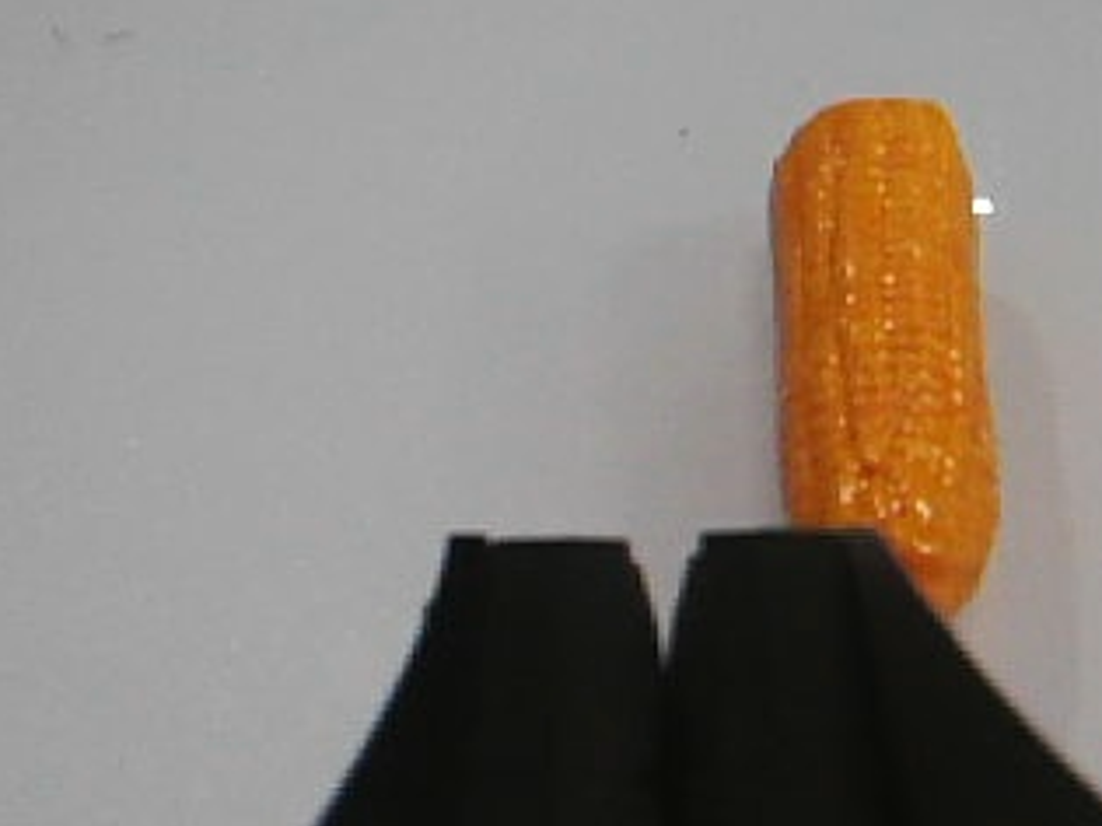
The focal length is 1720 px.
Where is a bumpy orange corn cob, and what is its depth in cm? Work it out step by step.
Location: (886, 404)
Edge pixels: (782, 364), (981, 349)
Size in the image = √((981 − 782)² + (364 − 349)²) = 200 px
Actual size ≈ 3.7 cm
Depth = focal length × actual size / size in the image = 1720 × 3.7 / 200 = 31.8 cm
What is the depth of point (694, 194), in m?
0.429
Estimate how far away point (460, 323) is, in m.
0.401
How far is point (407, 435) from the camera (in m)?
0.372
